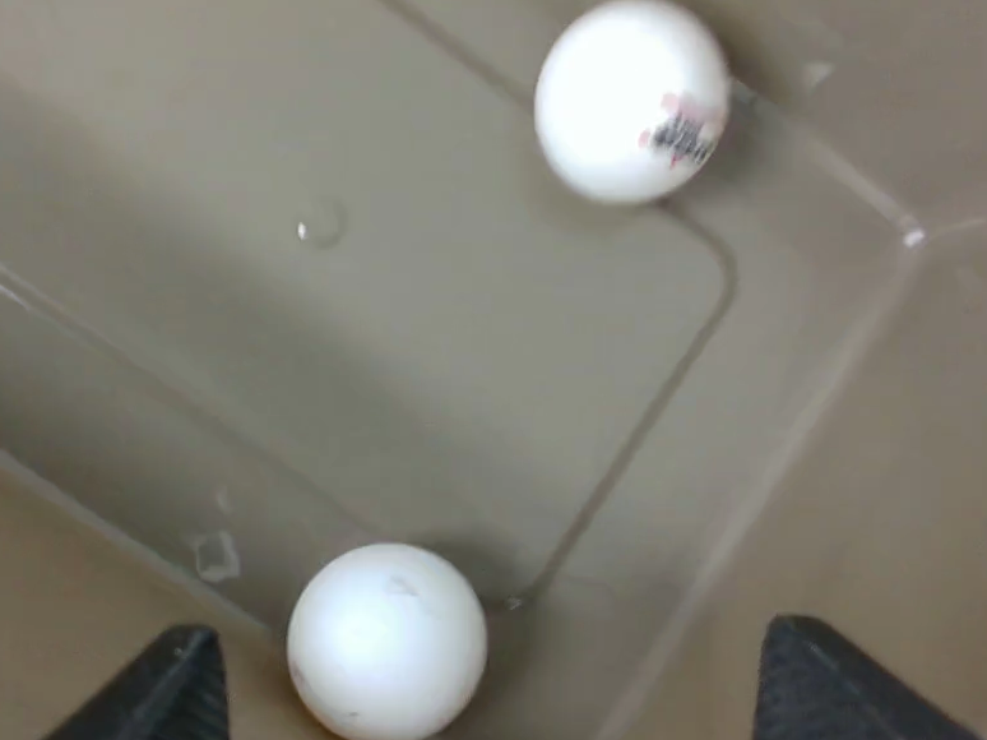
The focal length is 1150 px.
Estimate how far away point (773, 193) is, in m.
0.267
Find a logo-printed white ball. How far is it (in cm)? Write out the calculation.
Location: (630, 98)
Opposite edges: (557, 174), (705, 26)
Apparent size = sqrt((705 - 557)^2 + (174 - 26)^2) = 209 px
Physical size ≈ 4.1 cm
Distance from the camera = focal length * physical size / apparent size = 1150 * 4.1 / 209 = 22.6 cm
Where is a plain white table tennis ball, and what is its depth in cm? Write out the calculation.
Location: (387, 646)
Opposite edges: (286, 645), (487, 645)
Apparent size = 487 - 286 = 201 px
Physical size ≈ 4.0 cm
Distance from the camera = focal length * physical size / apparent size = 1150 * 4.0 / 201 = 22.9 cm
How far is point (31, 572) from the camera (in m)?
0.207
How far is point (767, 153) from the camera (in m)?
0.268
